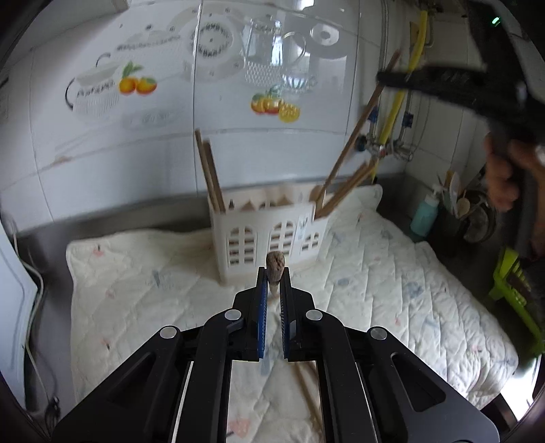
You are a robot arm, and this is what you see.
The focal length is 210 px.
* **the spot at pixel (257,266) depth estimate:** 0.330 meters
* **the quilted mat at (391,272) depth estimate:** 0.382 meters
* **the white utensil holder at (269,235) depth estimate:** 0.305 meters
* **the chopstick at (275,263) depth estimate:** 0.130 meters
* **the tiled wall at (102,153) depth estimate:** 0.248 meters
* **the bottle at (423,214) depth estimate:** 0.494 meters
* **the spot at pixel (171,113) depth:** 0.274 meters
